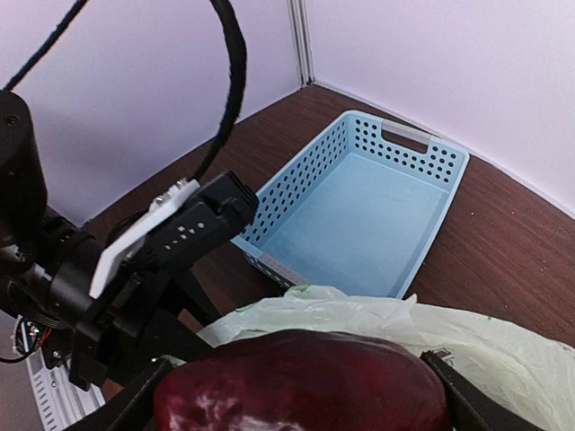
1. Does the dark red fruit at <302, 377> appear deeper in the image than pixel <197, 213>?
no
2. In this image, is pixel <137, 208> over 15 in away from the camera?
yes
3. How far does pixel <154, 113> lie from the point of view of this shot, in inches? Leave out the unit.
22
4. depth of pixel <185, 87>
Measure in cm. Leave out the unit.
57
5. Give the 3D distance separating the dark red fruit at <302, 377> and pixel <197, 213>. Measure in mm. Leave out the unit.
83
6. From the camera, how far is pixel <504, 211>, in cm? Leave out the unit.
40
